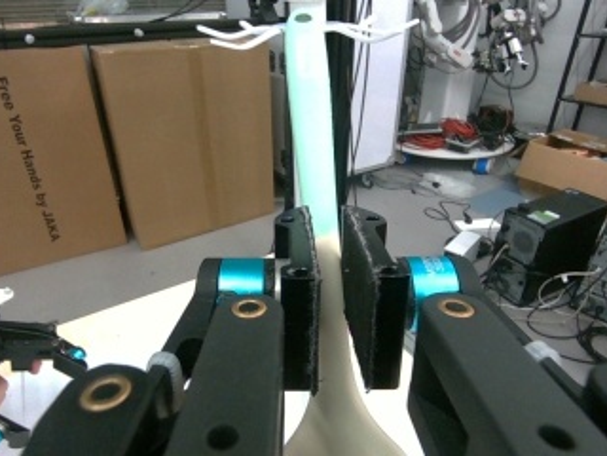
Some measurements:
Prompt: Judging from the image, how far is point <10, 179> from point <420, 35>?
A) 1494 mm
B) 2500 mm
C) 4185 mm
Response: B)

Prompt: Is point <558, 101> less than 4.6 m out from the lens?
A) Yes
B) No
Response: A)

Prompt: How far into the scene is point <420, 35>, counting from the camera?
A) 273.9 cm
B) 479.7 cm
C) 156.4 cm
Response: A)

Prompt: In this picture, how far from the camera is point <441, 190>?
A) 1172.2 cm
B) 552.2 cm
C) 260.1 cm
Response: C)

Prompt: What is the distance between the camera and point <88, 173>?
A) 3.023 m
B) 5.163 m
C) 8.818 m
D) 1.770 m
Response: D)

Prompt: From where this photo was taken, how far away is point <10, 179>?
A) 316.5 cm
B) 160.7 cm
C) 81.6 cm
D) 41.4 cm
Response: B)

